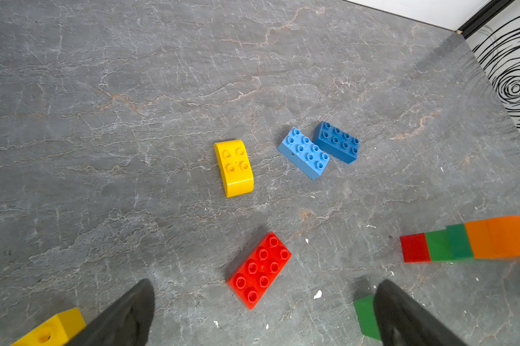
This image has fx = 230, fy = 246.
the small green brick at <363, 305> vs the yellow square brick at <231, 150> nearest fingers - The yellow square brick.
